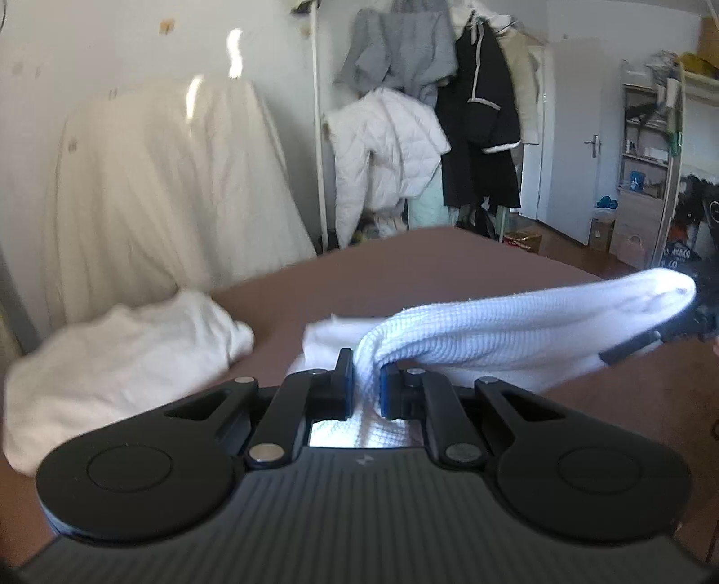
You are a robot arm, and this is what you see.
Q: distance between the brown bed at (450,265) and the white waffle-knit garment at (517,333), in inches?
31.3
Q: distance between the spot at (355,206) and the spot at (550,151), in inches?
102.3
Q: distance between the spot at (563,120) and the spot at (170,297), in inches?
134.3
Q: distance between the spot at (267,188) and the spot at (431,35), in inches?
43.8
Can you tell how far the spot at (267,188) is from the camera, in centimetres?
105.7
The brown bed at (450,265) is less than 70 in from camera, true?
yes
